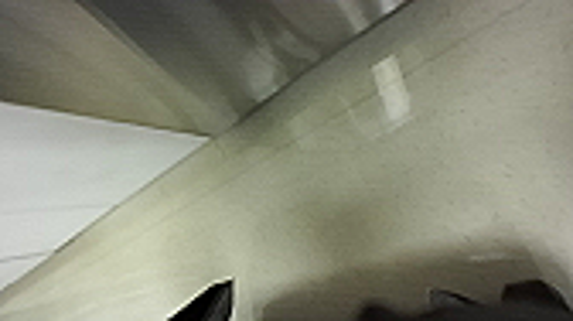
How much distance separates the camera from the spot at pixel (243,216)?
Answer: About 0.910 m.
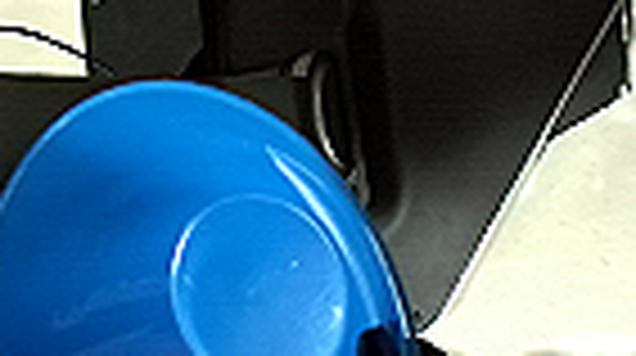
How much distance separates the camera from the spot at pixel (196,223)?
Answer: About 0.196 m.
